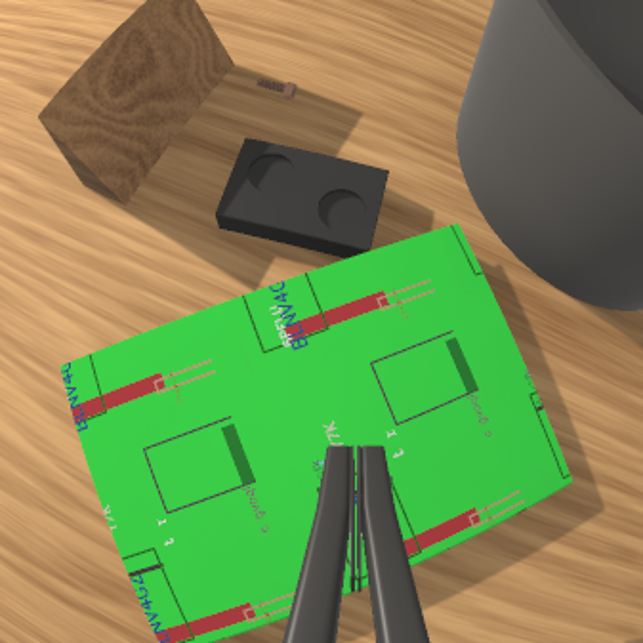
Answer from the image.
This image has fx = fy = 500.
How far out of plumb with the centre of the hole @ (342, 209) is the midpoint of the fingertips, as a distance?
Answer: around 111 mm
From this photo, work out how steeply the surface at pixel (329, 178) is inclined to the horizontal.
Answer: around 0 deg
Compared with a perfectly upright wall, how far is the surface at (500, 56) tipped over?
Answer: around 4 deg
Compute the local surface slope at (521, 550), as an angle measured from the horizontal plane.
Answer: around 0 deg
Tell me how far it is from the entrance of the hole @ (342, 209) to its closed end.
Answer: around 3 mm
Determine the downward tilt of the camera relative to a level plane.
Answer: around 74 deg
